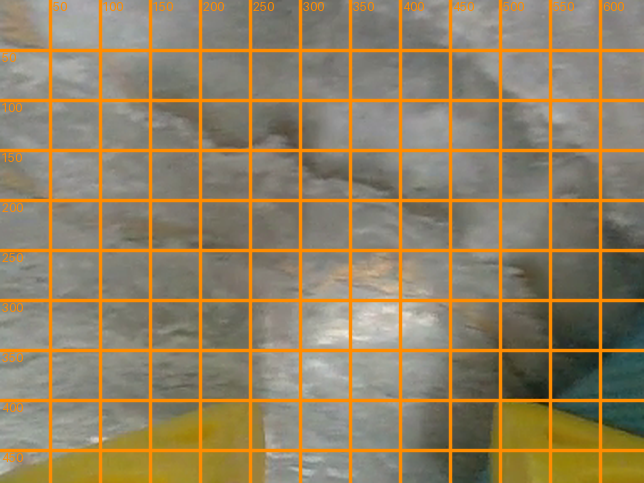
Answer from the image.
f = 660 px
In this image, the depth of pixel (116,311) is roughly 0.09 m.
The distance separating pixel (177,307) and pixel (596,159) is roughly 0.06 m.
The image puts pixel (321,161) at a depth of 0.08 m.
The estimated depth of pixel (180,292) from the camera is 0.09 m.
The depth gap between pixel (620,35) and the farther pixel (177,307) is 0.02 m.
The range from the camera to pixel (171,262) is 0.09 m.
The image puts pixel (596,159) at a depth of 0.08 m.
